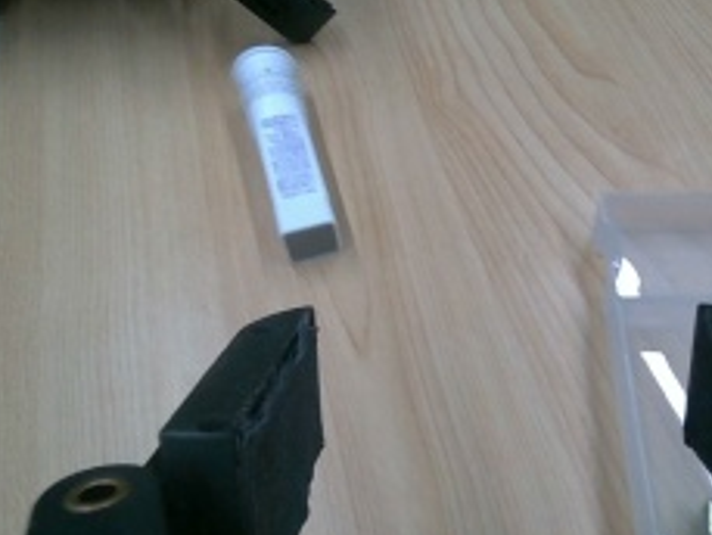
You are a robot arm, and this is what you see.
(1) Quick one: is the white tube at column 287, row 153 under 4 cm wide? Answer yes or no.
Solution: yes
